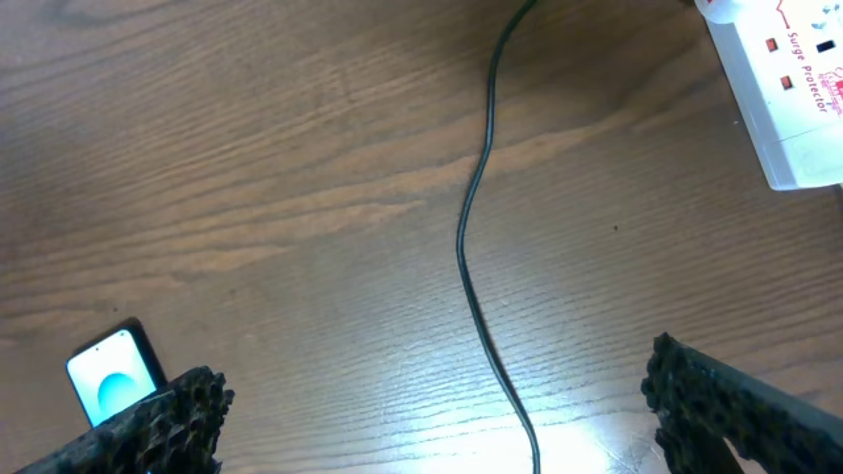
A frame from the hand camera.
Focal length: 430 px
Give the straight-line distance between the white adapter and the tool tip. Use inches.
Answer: 10.8 in.
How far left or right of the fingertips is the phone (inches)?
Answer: Left 9.5 in.
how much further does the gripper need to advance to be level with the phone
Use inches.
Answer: 7.3 in.
